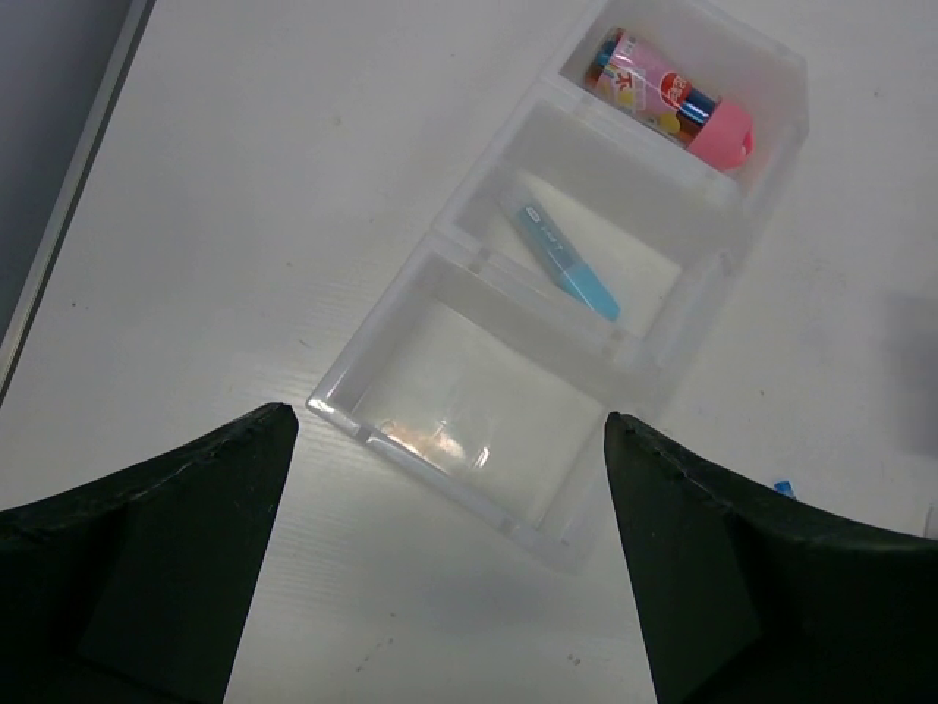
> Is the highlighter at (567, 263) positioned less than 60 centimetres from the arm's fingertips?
yes
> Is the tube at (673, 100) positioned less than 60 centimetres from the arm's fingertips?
yes
